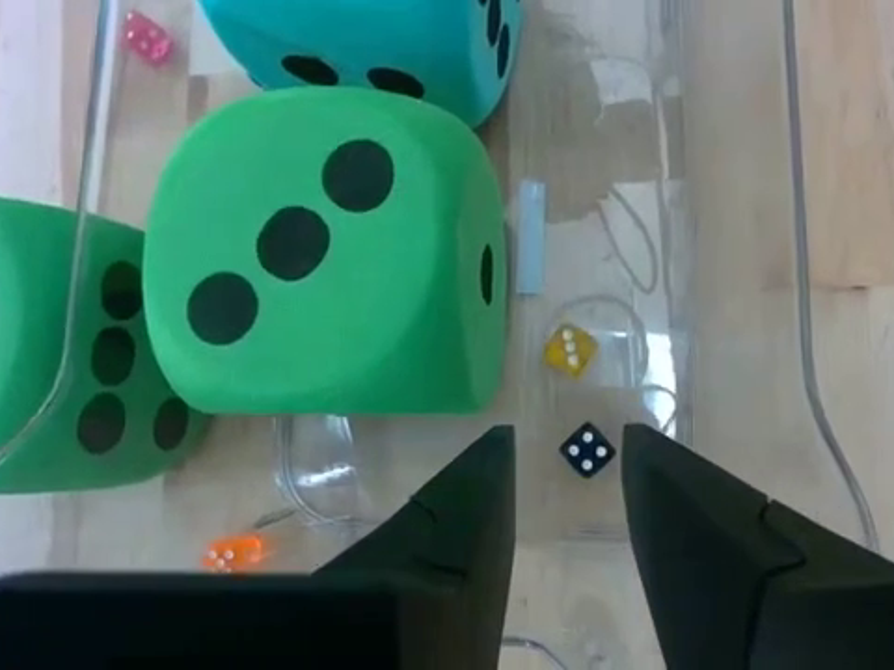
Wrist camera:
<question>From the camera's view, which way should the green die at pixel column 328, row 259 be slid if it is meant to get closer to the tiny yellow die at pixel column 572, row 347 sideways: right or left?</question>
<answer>right</answer>
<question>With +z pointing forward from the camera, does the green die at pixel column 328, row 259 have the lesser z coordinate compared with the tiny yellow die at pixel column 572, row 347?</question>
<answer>yes</answer>
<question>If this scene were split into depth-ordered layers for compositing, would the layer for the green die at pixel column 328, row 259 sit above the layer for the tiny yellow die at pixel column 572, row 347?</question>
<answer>yes</answer>
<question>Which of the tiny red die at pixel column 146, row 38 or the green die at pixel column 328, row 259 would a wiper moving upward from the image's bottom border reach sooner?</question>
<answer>the green die</answer>
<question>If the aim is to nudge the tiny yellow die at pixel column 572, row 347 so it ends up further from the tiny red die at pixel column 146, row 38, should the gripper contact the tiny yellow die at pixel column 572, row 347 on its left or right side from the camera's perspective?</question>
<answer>left</answer>
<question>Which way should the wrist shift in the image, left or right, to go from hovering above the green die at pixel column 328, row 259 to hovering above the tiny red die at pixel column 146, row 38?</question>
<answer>left</answer>
